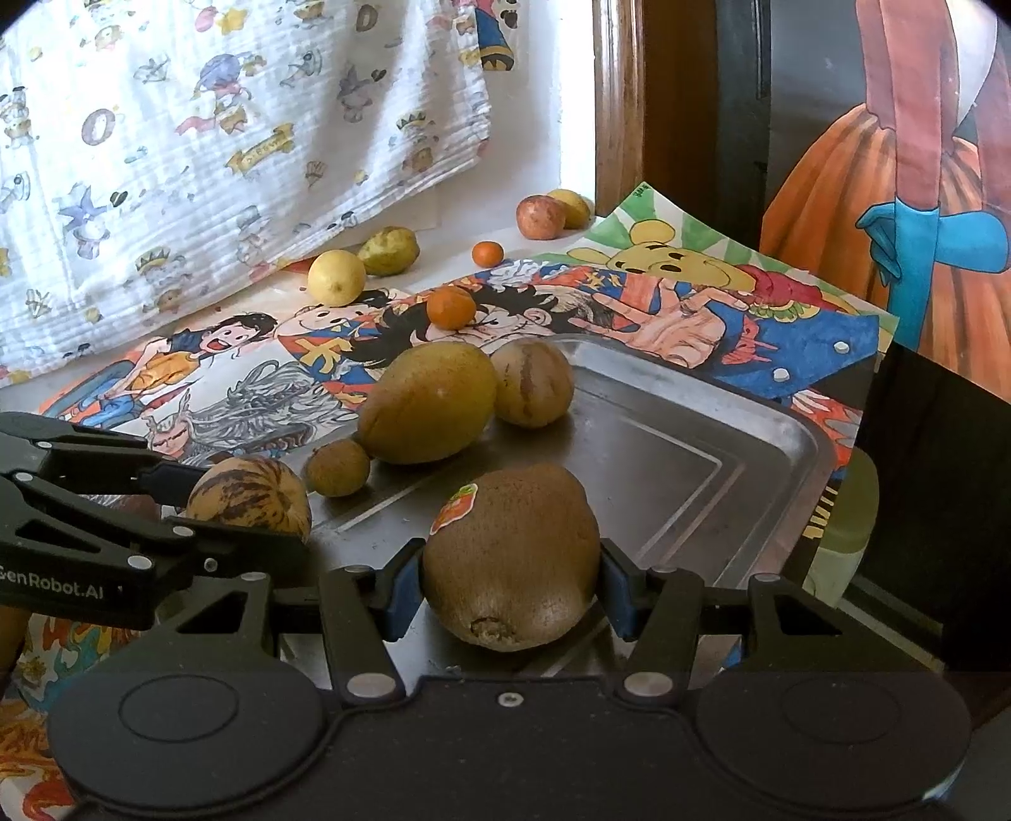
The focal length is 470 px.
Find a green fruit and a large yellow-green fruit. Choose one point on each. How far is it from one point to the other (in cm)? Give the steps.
Green fruit: at (391, 252), depth ≈ 45.2 cm
Large yellow-green fruit: at (429, 403), depth ≈ 20.4 cm
Difference in the image plane ≈ 19.6 cm
Depth difference = 45.2 − 20.4 = 24.8 cm
Total distance = √(difference in the image plane² + depth difference²) = √(19.6² + 24.8²) = 31.6 cm
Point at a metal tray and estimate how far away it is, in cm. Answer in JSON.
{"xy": [703, 477], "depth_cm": 20.9}
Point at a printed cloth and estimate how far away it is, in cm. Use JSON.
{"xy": [184, 149], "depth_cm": 28.6}
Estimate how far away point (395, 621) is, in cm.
9.6
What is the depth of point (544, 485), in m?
0.13
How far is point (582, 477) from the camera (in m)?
0.22
